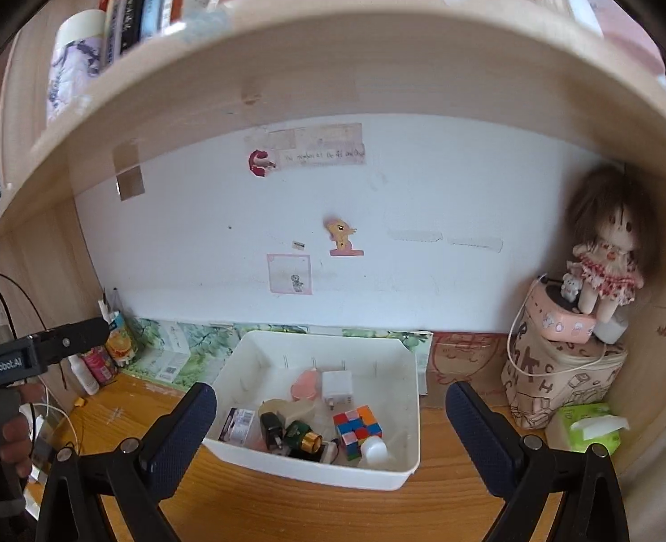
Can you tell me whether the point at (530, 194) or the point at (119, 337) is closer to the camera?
The point at (530, 194).
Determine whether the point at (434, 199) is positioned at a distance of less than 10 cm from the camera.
No.
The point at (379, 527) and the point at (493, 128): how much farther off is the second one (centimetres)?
5.9 cm.
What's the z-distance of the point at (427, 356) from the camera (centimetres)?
46.5 cm.
